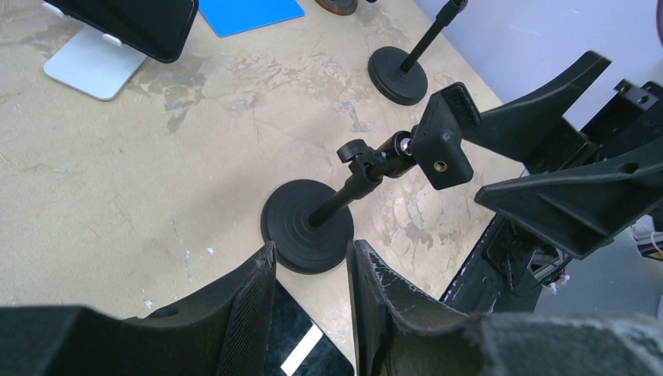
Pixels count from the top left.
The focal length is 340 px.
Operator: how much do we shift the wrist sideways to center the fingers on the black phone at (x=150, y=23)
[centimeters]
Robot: 16.8 centimeters to the left.
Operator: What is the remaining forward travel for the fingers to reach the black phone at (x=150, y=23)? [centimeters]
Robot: 24.8 centimeters.
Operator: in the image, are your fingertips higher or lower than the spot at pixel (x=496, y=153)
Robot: Lower.
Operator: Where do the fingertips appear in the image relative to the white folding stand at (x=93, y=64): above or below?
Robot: Below.
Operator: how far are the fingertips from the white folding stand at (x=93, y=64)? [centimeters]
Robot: 36.4 centimeters.
